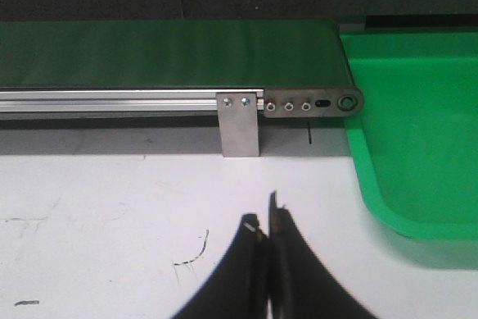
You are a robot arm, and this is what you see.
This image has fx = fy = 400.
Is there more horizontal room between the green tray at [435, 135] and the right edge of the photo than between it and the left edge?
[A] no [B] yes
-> A
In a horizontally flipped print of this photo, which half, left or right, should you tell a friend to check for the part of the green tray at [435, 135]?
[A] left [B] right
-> A
